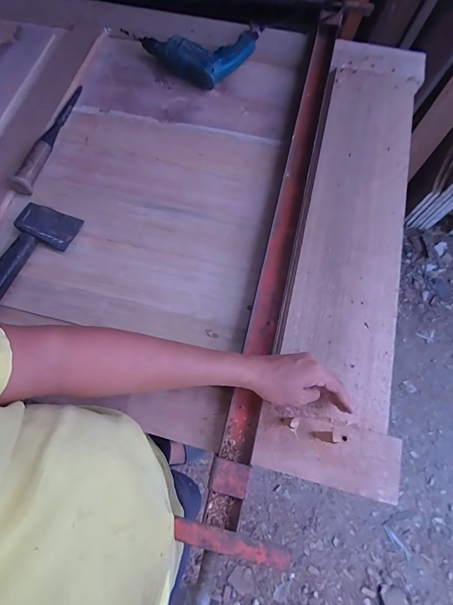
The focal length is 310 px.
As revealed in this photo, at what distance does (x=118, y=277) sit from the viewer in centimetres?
59.0

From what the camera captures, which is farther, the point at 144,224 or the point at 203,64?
the point at 203,64

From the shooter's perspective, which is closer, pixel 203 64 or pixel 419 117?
pixel 203 64

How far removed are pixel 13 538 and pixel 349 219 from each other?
643mm

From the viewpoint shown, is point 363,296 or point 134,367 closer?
point 134,367

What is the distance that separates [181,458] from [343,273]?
100.7 centimetres

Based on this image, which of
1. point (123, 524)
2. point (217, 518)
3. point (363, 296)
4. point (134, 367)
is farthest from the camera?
point (363, 296)

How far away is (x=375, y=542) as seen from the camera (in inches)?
47.28

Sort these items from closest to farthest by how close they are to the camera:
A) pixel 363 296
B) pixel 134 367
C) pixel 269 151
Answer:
pixel 134 367 → pixel 363 296 → pixel 269 151

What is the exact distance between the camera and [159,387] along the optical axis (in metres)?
0.41

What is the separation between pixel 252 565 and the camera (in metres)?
1.19

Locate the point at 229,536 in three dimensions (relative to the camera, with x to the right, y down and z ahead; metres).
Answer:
(0.004, 0.315, 0.434)

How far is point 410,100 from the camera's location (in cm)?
70.3

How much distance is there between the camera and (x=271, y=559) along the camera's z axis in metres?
0.43

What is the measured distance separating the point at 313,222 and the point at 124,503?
0.54 meters

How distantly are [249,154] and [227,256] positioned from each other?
9.81 inches

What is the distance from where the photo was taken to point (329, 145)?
673 mm

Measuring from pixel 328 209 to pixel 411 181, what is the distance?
983 millimetres

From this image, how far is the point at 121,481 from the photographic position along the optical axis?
0.32 m

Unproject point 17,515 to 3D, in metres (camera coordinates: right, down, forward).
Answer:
(-0.138, 0.139, 0.208)

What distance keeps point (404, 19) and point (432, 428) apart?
144.8cm

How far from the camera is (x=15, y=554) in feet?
0.64

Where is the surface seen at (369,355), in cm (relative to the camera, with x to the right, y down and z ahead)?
(24.4, 8.9, 53.9)
